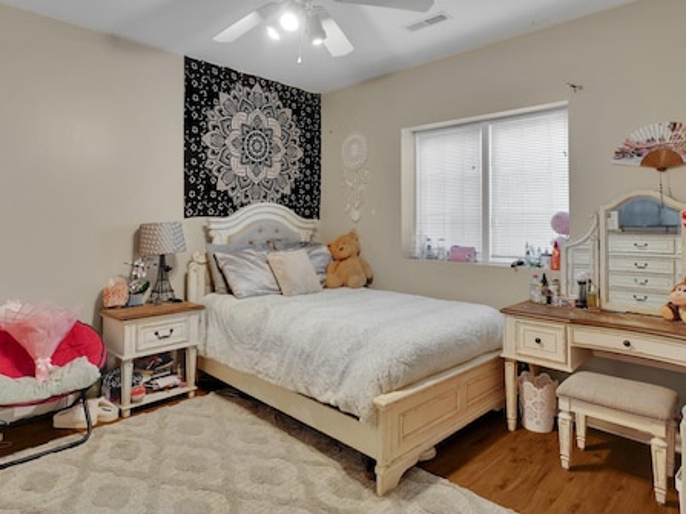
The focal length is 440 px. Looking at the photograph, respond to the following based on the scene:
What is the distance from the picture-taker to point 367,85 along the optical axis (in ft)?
13.4

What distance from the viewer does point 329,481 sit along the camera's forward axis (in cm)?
226

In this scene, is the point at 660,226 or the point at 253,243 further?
the point at 253,243

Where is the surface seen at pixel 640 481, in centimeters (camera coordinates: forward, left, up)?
(228, -148, -111)

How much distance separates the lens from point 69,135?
9.84ft

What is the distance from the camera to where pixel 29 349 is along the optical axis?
2.53m

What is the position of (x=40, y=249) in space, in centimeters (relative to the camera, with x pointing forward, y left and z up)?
(293, 202, 6)

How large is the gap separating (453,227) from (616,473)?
78.8 inches

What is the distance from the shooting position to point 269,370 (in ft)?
8.99

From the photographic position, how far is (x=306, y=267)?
11.9 feet

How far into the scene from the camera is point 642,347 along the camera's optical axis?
2.26m

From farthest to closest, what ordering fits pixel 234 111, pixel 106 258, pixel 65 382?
pixel 234 111
pixel 106 258
pixel 65 382

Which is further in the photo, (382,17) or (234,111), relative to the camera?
(234,111)

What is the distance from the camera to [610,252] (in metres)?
2.71

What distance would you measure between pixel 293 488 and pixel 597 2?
3.25 m

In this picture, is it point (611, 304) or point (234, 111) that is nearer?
point (611, 304)

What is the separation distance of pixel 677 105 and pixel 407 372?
218cm

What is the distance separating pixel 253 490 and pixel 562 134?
293 centimetres

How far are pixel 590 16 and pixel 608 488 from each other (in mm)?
2753

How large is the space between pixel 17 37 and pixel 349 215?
2.85 m

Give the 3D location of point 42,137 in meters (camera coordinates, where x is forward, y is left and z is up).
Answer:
(2.88, 2.01, 0.80)

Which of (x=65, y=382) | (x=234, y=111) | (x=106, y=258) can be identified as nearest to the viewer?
(x=65, y=382)

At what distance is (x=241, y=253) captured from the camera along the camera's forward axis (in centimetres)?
359
